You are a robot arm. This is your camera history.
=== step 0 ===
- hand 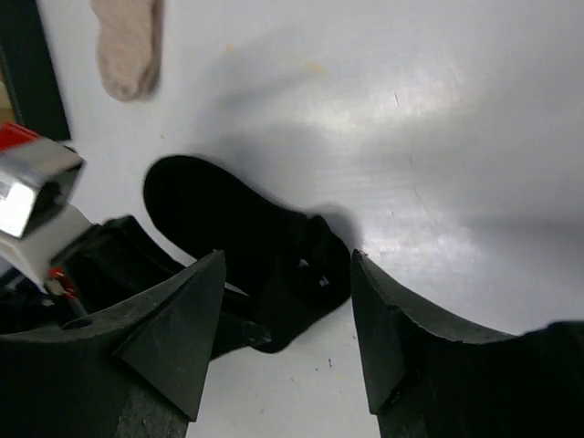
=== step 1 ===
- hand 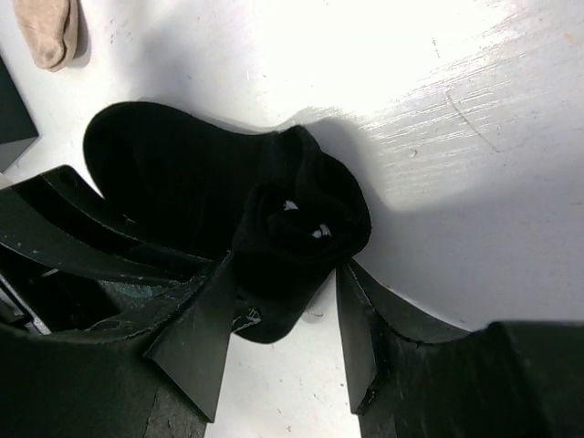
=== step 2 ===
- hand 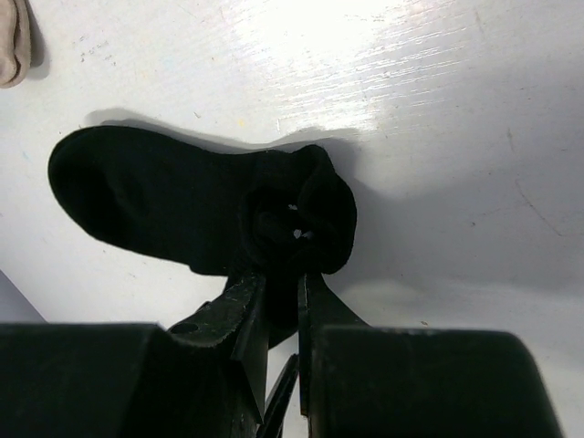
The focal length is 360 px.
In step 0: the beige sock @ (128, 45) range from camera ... 289 millimetres
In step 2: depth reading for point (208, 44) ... 132 millimetres
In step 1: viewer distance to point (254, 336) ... 171 millimetres
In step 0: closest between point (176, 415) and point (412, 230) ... point (176, 415)
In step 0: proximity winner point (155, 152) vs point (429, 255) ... point (429, 255)
